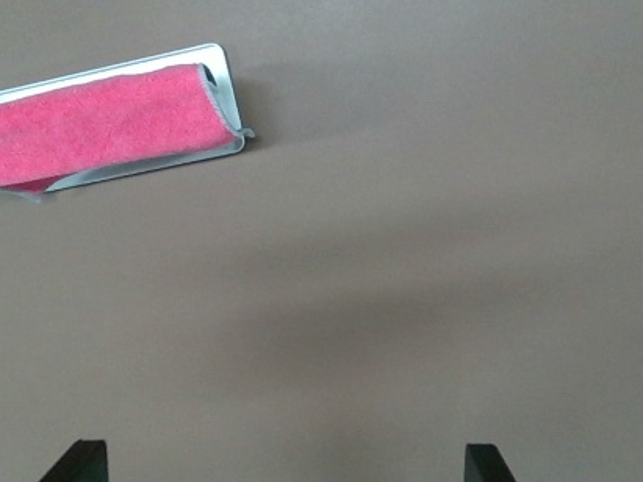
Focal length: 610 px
What horizontal-and-vertical displacement aligns the gripper with the magenta-pink cloth at [21, 144]?
left: 23.8 centimetres, up: 9.9 centimetres
Approach-axis distance from fingertips to the magenta-pink cloth at [21, 144], please.
33.2 centimetres
